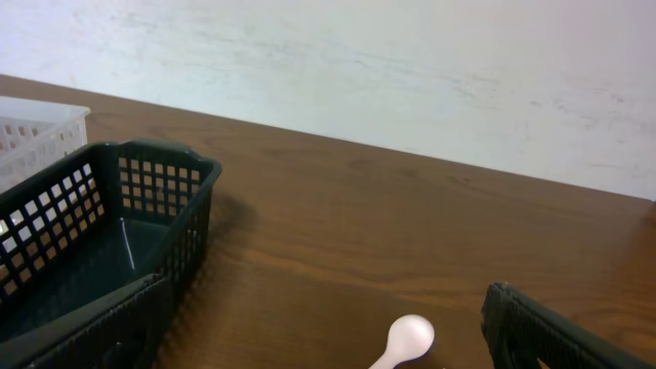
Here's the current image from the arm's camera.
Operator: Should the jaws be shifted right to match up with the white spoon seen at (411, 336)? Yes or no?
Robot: Yes
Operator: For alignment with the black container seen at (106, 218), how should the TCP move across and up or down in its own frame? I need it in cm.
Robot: It's 22.0 cm left and 9.8 cm down.
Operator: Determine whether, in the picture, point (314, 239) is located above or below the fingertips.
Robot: In the picture, point (314, 239) is above the fingertips.
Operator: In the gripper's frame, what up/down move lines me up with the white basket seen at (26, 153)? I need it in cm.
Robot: Move 2.5 cm down.
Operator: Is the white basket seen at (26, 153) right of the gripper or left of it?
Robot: Left, judging by the image.
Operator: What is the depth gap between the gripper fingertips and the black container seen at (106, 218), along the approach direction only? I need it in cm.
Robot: 21.1 cm or so.
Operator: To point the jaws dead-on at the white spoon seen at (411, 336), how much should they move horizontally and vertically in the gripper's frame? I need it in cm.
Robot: Go 7.2 cm right and 16.1 cm down.
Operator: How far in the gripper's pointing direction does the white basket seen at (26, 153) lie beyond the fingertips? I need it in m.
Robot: Looks like 0.199 m.
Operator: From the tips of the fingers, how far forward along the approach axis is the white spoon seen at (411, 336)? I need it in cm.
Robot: 12.8 cm forward.
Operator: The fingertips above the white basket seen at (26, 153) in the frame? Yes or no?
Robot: No.
